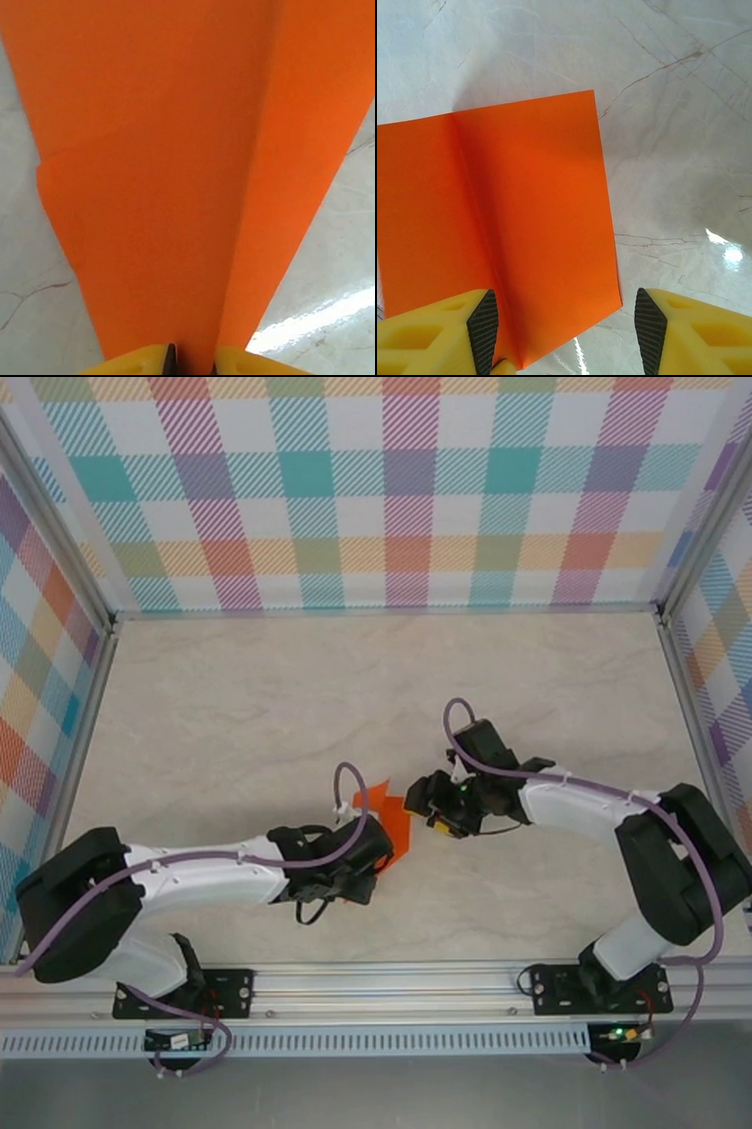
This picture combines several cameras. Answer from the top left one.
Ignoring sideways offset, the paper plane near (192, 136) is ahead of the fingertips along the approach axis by 4.3 centimetres.
